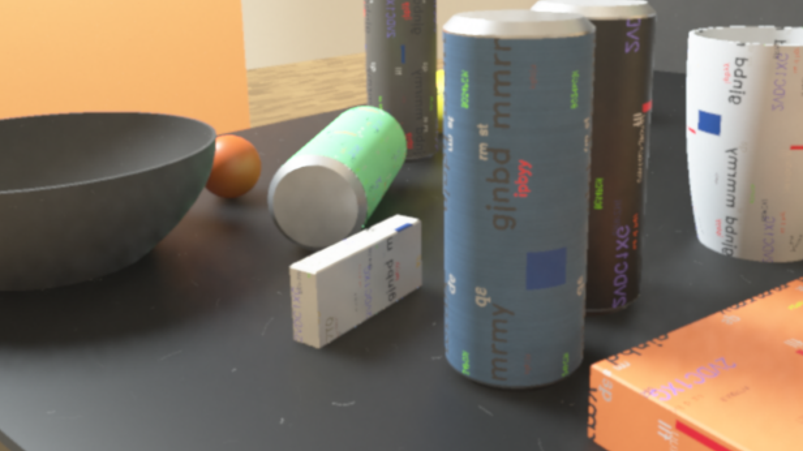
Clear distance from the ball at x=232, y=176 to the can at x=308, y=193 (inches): 1.4 in
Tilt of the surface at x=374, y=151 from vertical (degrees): 37 deg
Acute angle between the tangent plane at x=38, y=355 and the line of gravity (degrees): 90 deg
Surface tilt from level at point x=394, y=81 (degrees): 90 deg
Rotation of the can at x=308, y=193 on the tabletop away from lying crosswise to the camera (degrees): 80 deg
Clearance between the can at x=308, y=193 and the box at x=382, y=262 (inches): 1.6 in
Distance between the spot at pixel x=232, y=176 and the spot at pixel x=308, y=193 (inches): 4.1 in
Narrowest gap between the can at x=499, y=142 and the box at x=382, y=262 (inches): 1.8 in
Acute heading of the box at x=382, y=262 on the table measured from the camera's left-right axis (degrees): 54 deg
